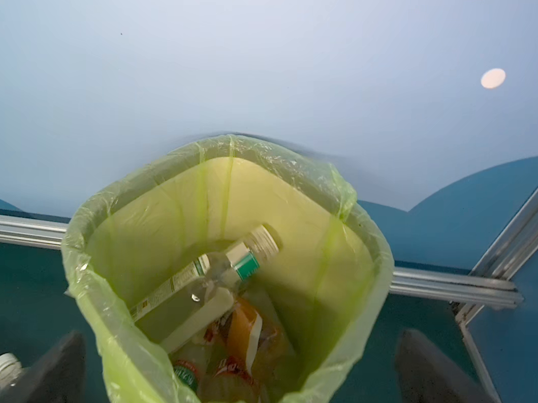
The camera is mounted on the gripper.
1. how far till the fingertips are even with the bin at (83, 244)
Give it in mm. A rough figure will do. Just the number.
177
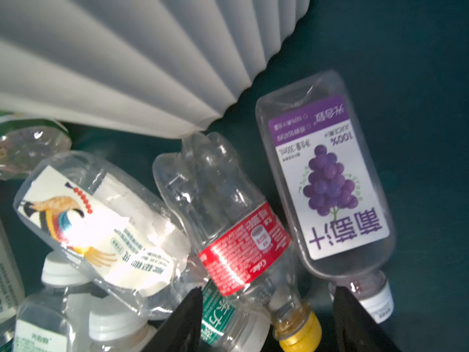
2. how far till the fingertips are even with the grape juice bottle at (328, 186)
Give it in mm. A rough figure will do. Just the number.
65
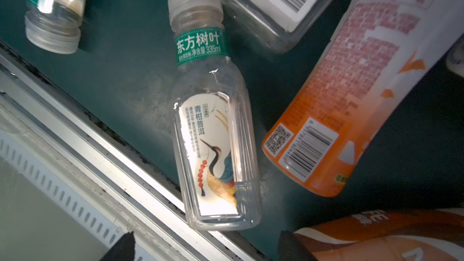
3. how far till the fingertips are even with the brown-orange bottle at (389, 257)
Give it in mm. A rough figure will do. Just the number.
14
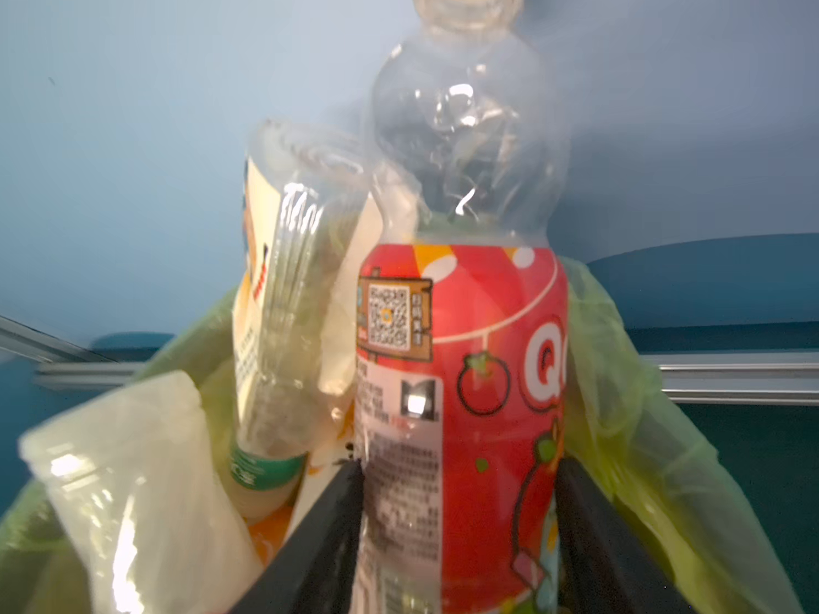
4. how far till the fingertips are even with the label-wrapped bottle at (289, 307)
Give it in mm. A rough figure will do. Just the number.
49
